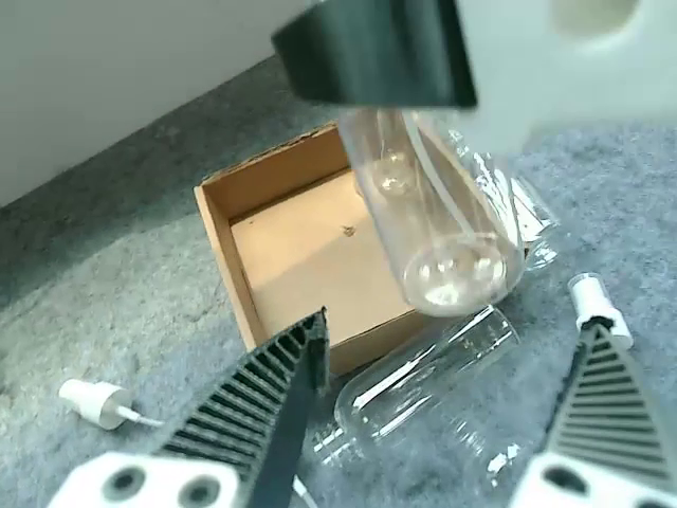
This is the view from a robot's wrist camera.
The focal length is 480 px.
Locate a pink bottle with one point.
Can't see any pink bottle.
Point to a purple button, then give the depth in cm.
Purple button not visible.
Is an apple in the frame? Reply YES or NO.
NO.
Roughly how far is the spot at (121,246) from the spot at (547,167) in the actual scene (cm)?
31
